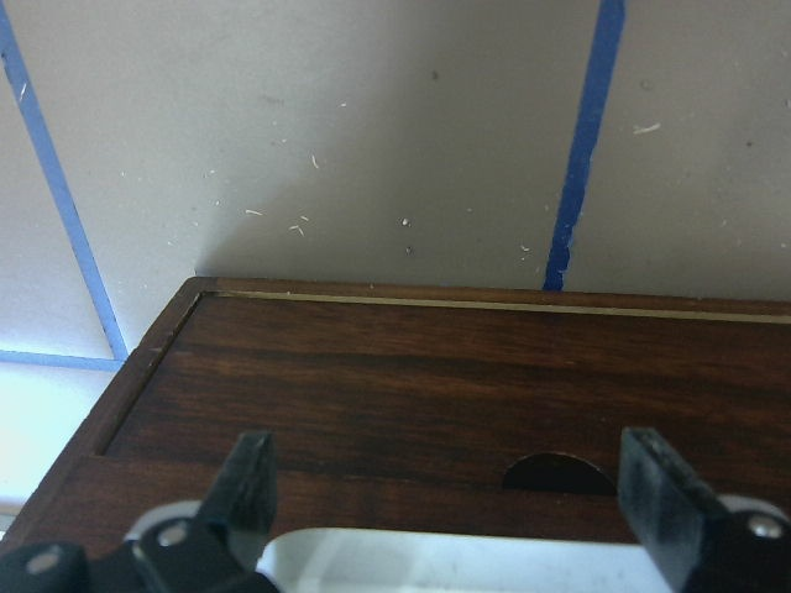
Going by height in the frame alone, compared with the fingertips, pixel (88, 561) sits lower.
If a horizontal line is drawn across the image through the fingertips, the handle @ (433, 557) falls below it.
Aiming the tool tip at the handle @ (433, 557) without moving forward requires 0 cm left and 6 cm down.
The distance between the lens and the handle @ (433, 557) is 20 cm.
